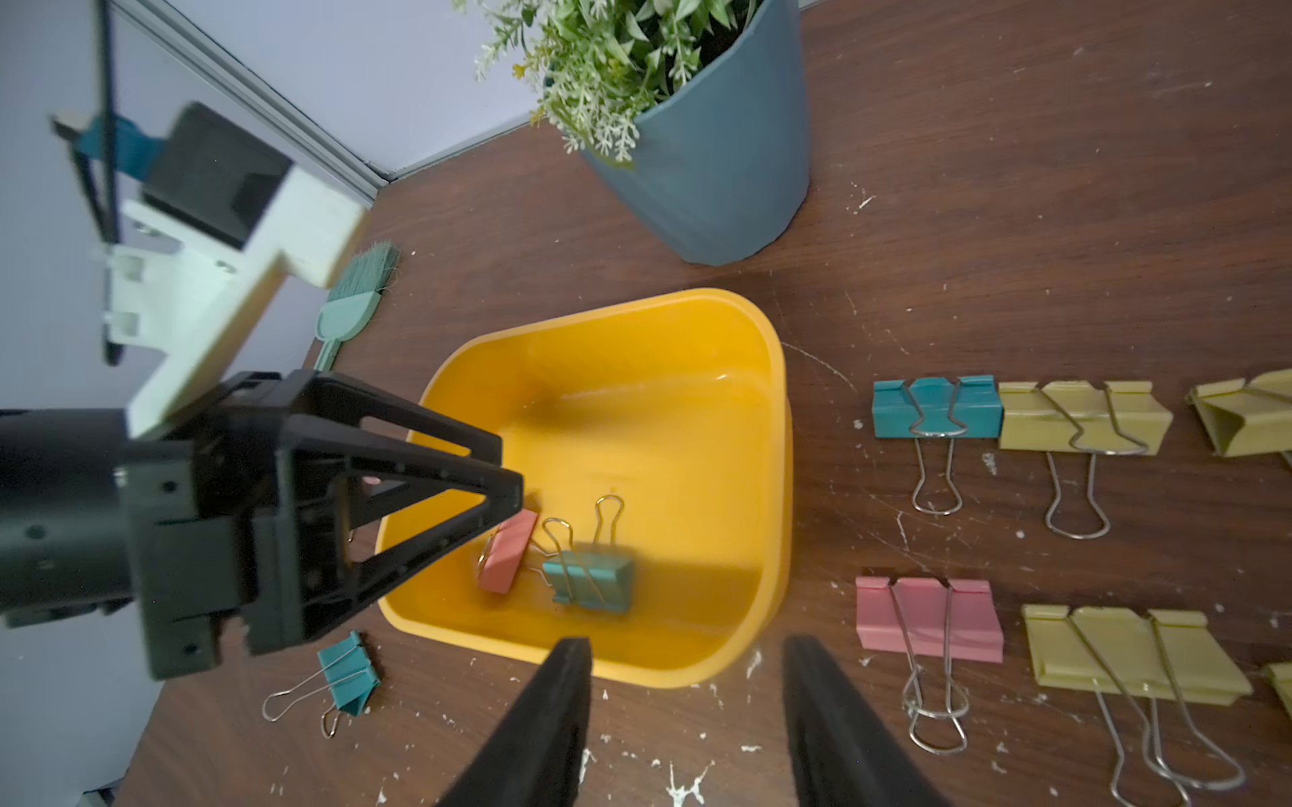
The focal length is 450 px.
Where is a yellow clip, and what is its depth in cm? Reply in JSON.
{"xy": [1065, 415], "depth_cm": 18.0}
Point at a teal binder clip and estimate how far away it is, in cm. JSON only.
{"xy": [930, 407], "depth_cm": 20.7}
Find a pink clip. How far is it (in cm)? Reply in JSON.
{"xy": [922, 595], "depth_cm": 19.1}
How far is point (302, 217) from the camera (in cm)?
13.8
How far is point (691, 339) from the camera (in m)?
0.252
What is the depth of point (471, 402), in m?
0.318
